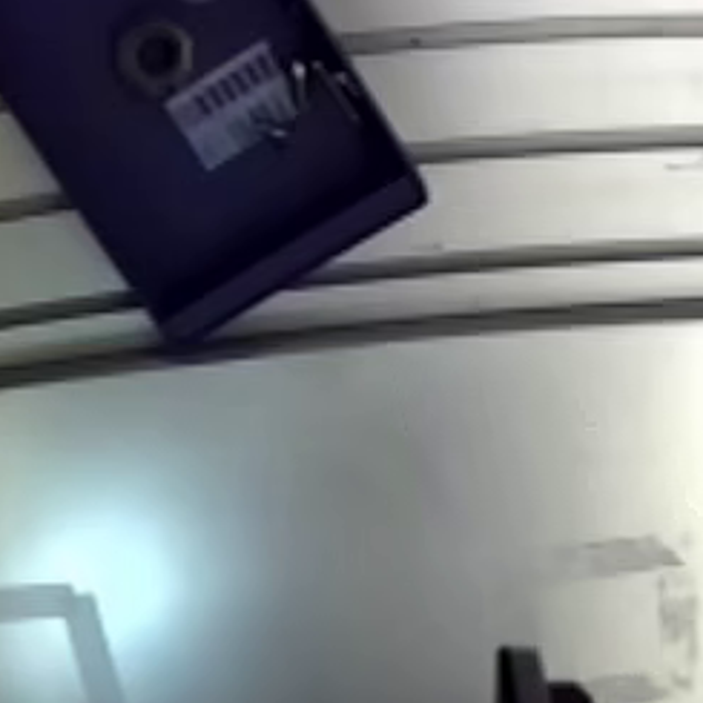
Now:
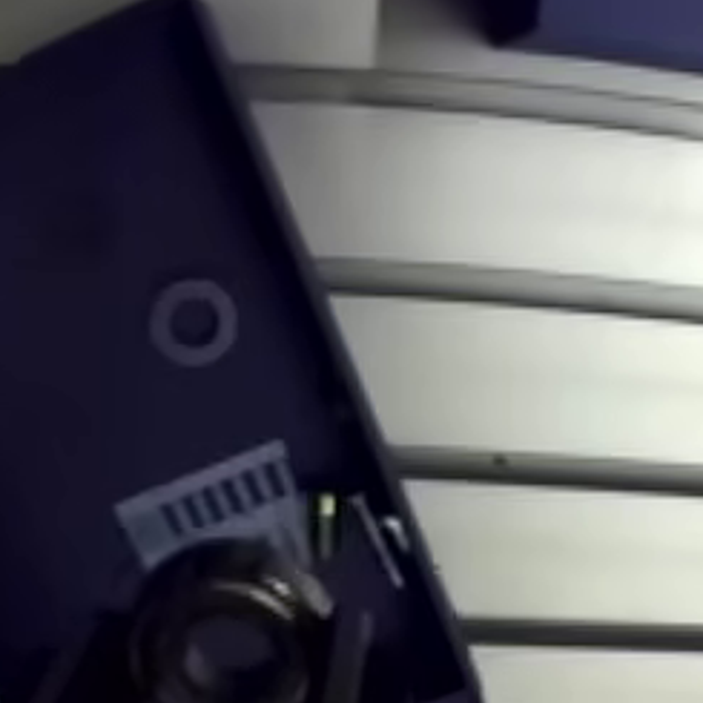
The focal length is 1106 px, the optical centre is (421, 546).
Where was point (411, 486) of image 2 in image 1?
[356, 58]
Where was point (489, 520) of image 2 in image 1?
[412, 76]
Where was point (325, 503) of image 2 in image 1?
[297, 69]
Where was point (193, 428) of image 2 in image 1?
[209, 43]
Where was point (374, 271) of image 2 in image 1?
out of view
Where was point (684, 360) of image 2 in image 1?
out of view
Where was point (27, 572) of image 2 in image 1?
[111, 160]
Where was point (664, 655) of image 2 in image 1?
[554, 157]
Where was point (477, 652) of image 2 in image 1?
[422, 169]
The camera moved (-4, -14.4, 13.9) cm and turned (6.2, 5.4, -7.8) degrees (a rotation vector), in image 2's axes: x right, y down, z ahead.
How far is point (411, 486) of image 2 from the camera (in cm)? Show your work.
Same point in image 1: (356, 58)
Lens distortion: too large to triangulate
Depth ~ 30.3 cm
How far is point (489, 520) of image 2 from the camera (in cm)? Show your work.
Same point in image 1: (412, 76)
Lens distortion: too large to triangulate
Depth ~ 30.8 cm
